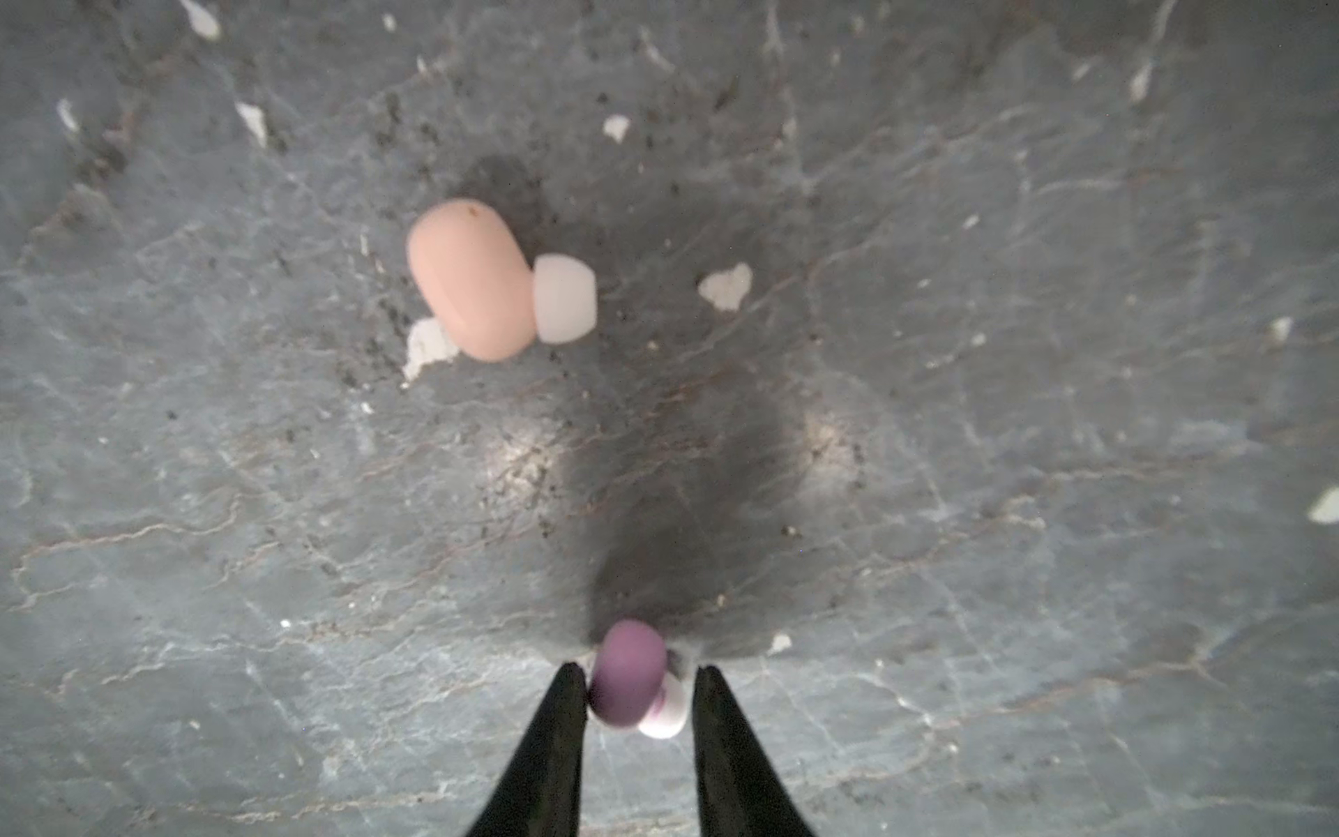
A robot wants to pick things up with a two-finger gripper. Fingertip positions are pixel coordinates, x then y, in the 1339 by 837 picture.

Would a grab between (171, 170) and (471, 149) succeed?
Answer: No

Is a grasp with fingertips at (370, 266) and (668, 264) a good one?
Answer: Yes

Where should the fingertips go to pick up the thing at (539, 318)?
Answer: [[439, 430], [612, 99]]

